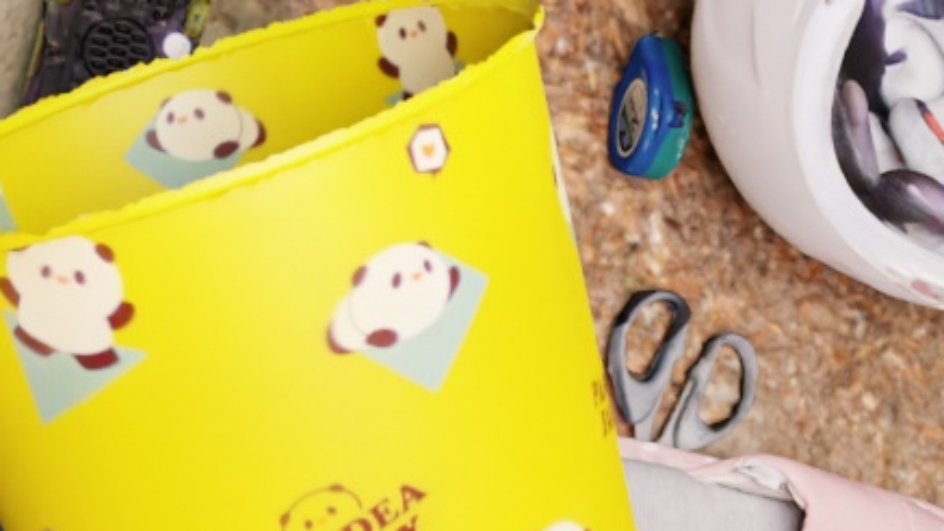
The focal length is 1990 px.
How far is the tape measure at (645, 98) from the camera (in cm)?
86.8
